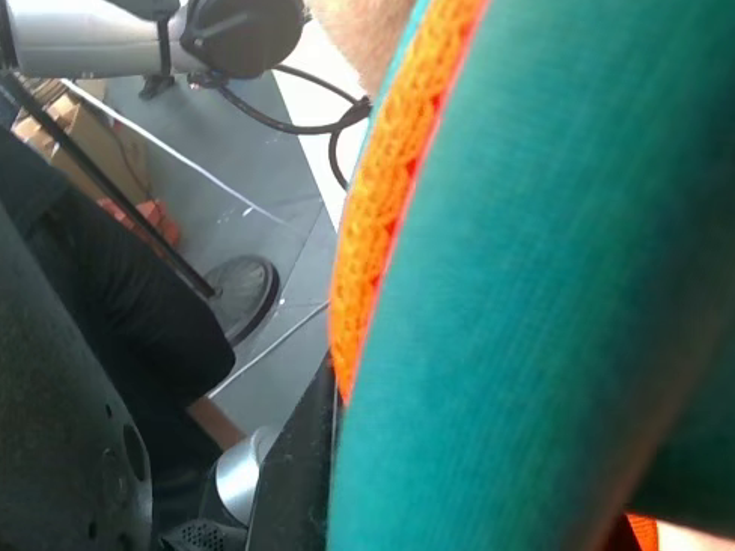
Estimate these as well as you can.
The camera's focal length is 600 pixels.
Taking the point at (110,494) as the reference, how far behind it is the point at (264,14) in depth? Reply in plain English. Relative to the camera, the point at (264,14) is deeper than the point at (110,494) by 70 mm.
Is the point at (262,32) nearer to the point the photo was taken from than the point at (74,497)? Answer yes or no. No.
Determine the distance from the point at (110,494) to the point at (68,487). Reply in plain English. The direct distance between the point at (110,494) and the point at (68,487) works out to 29 mm.
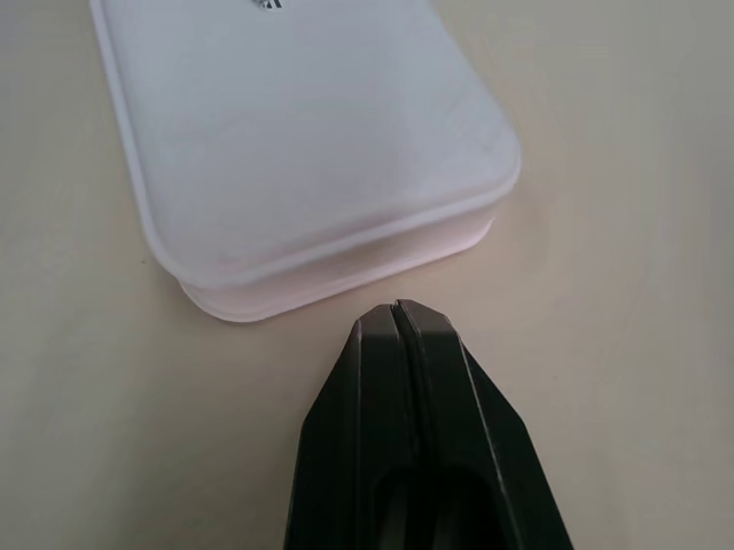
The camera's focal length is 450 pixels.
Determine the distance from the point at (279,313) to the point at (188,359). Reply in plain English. The direct distance between the point at (279,313) and the point at (188,359) works out to 22 mm.
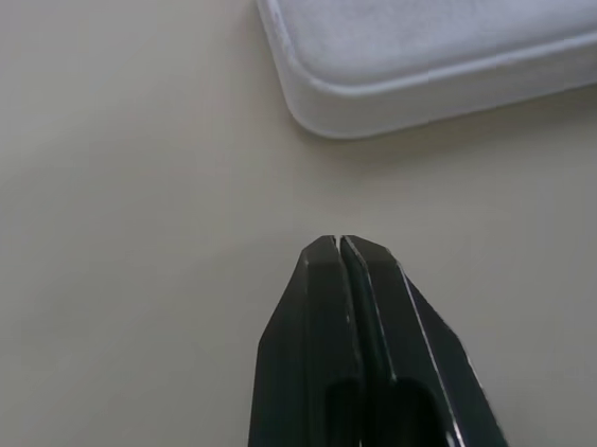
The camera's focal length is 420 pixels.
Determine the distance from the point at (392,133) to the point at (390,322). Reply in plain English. The direct distance between the point at (392,133) and the point at (390,322) works out to 73 mm.
